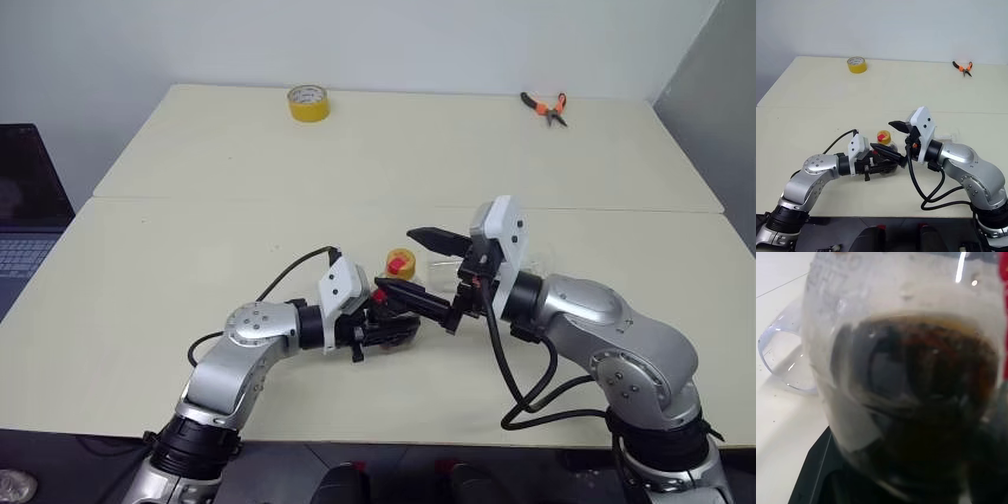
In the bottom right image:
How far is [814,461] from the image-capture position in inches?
2.63

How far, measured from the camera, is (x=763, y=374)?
0.194 meters

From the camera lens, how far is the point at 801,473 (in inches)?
2.53

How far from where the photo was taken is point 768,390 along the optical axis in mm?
182

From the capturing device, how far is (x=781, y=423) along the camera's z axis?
160mm

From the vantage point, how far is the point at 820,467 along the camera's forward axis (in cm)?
6.4

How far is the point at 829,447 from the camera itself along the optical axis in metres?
0.071

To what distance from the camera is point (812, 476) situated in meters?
0.063

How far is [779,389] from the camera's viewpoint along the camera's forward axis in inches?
7.20
